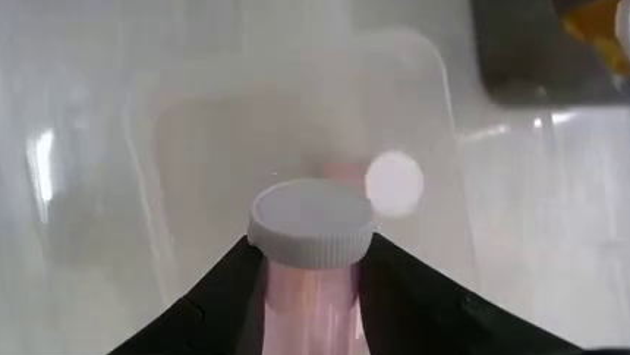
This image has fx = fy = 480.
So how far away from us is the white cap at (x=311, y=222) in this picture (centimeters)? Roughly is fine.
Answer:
9
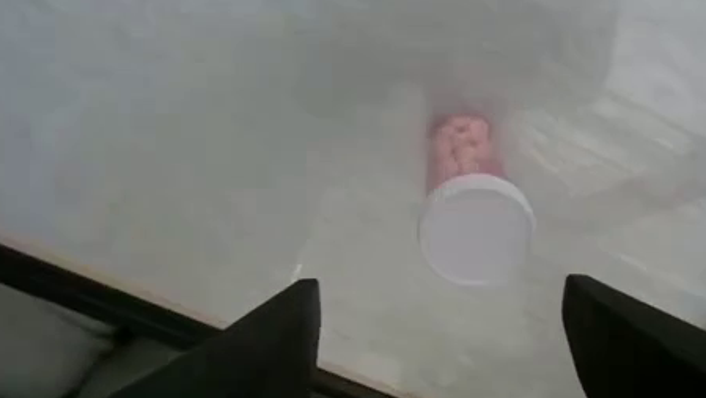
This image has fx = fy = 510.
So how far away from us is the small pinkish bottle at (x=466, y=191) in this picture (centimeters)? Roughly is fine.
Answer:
12
